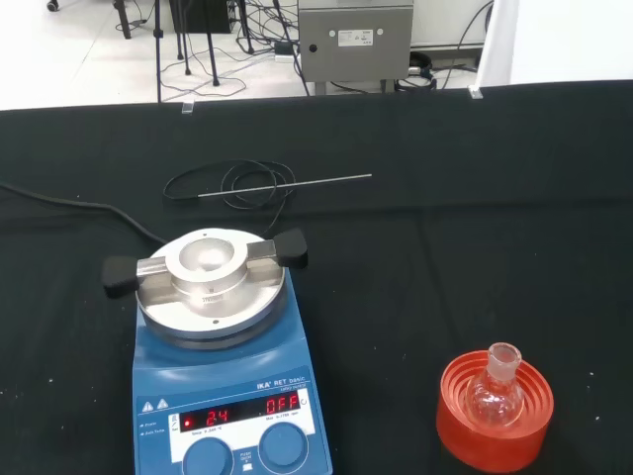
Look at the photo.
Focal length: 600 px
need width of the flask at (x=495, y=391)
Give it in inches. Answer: Approximately 1.7 in.
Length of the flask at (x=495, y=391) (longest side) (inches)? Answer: I'd guess 2.9 in.
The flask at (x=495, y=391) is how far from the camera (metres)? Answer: 0.516 m.
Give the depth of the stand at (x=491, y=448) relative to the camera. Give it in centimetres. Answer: Around 50.3 cm.
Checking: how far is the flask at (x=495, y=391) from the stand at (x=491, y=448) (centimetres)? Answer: Estimated: 4.6 cm.
